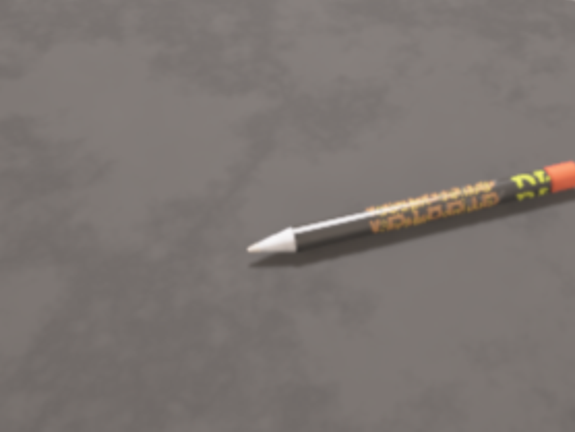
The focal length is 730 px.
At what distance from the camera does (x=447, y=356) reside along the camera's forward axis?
0.26 m

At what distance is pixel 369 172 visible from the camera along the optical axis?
1.068 feet

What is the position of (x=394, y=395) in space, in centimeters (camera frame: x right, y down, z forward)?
(3.7, 6.2, 25.3)

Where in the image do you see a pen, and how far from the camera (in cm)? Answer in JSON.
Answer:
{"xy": [420, 209], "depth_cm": 29.6}

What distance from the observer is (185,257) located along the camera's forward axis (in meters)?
0.30

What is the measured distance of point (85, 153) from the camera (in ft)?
1.14

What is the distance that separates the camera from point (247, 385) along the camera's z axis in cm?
26.1

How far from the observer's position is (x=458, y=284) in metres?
0.28

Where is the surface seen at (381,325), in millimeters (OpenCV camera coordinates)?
(35, 41, 272)

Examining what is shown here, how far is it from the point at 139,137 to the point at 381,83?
121mm

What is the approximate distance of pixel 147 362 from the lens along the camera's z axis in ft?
0.89

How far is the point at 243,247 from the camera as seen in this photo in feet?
0.99
